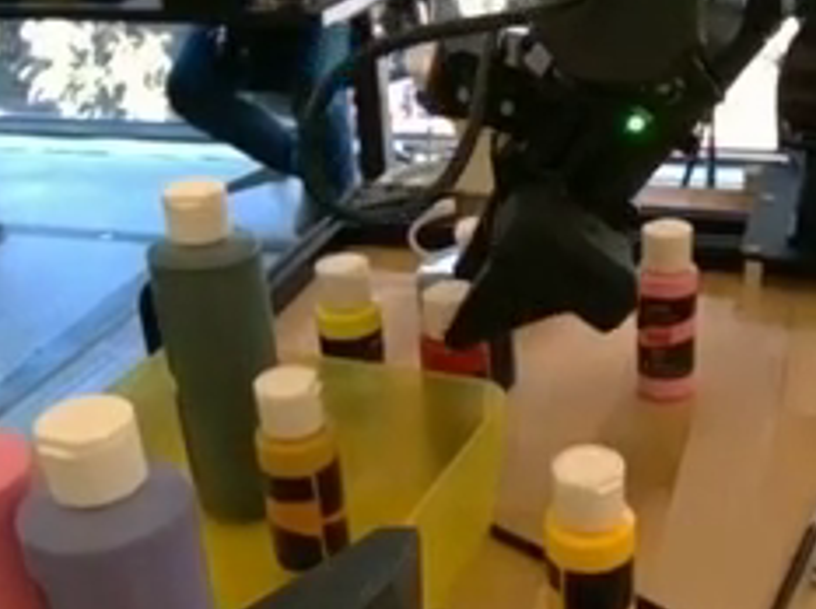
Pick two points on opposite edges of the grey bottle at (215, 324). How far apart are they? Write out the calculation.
True size ≈ 16.5 cm
Edge pixels: (190, 179), (250, 520)
Apparent size = √((250 - 190)² + (520 - 179)²) = 346 px
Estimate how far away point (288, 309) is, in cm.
76.3
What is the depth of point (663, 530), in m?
0.55
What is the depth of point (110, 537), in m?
0.32
